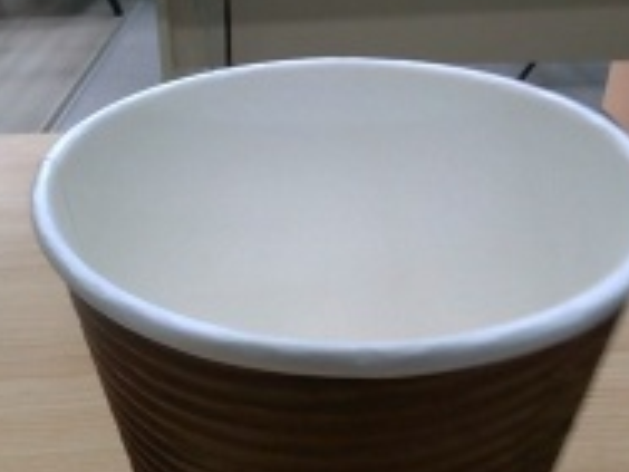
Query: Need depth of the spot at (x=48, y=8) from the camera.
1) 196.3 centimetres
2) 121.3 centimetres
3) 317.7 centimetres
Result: 3)
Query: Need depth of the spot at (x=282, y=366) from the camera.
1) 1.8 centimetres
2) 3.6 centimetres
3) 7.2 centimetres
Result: 3)
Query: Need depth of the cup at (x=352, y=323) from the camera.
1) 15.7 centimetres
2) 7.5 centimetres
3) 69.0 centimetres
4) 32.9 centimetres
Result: 1)
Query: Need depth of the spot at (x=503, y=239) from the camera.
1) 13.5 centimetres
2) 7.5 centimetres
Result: 1)
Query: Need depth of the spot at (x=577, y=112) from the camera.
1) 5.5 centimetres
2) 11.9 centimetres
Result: 2)
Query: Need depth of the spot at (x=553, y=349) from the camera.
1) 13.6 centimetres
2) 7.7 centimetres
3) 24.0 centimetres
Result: 2)
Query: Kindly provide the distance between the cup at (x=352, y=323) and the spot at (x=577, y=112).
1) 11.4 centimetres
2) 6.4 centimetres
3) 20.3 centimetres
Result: 2)
